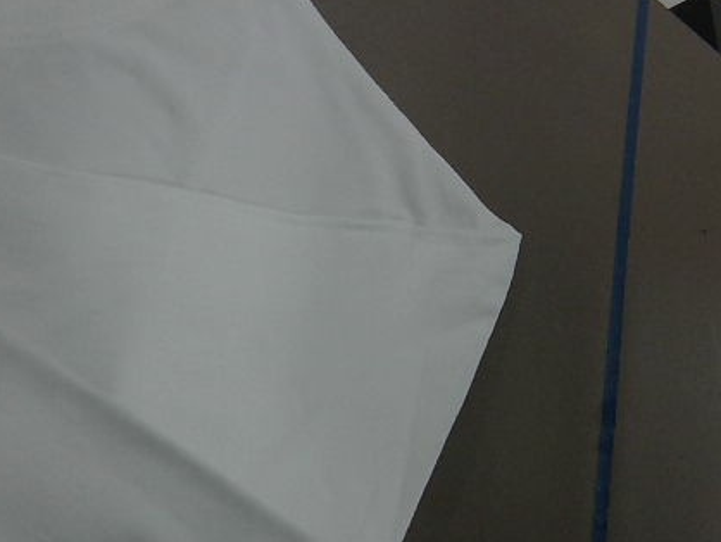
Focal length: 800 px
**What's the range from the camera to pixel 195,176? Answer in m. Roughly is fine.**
roughly 0.29 m

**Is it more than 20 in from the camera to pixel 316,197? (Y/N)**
N

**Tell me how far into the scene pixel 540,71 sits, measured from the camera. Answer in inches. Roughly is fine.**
roughly 17 in

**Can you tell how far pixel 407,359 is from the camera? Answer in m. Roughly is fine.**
roughly 0.31 m

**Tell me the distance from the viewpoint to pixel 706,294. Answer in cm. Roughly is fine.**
roughly 48 cm

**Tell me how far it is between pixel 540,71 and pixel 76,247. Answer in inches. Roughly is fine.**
roughly 11 in

